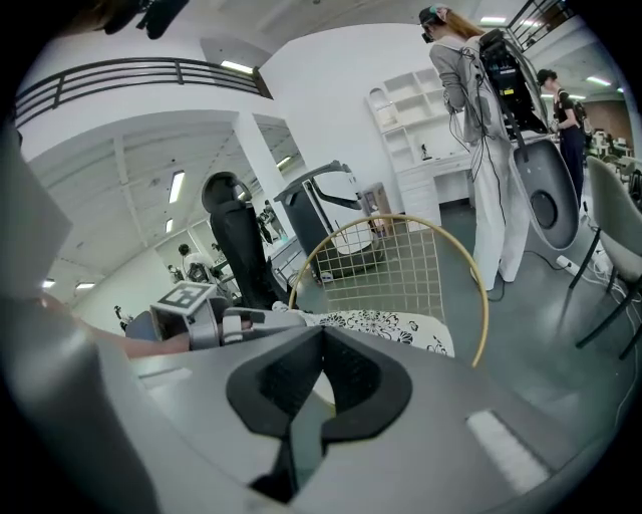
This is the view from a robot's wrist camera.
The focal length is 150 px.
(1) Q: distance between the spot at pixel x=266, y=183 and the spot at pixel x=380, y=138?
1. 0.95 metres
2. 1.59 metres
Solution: 2
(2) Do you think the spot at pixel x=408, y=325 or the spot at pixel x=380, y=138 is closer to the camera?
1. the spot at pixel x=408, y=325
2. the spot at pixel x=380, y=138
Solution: 1
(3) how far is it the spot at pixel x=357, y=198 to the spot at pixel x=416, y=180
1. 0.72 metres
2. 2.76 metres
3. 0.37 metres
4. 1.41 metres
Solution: 1
